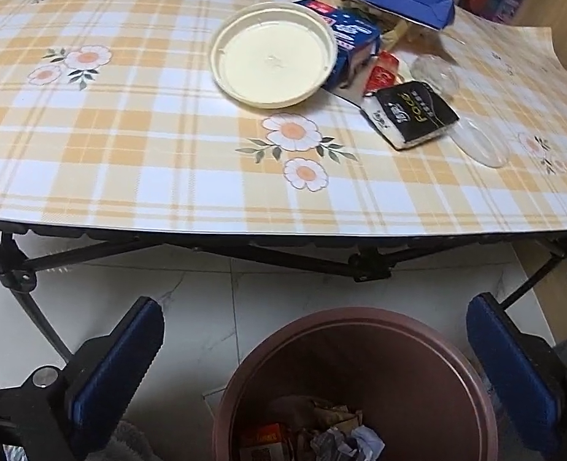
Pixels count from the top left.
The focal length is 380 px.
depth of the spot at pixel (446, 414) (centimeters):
34.8
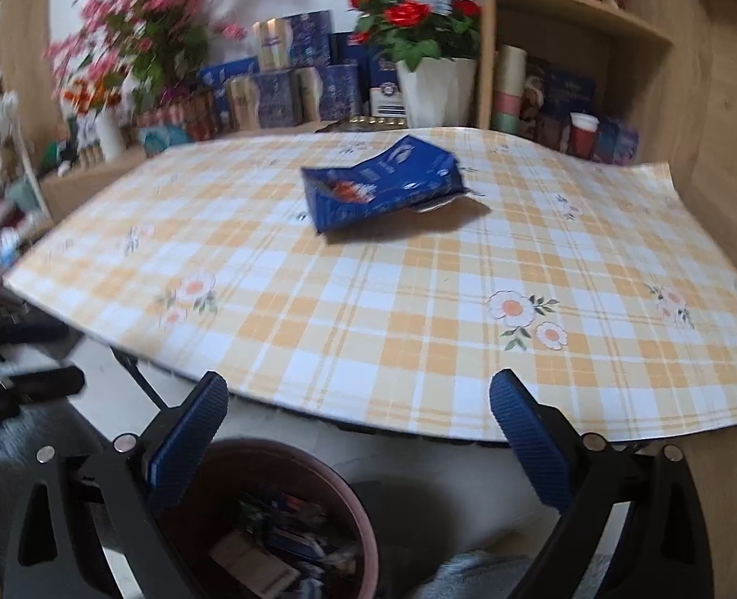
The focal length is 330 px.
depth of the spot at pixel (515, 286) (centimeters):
25.5
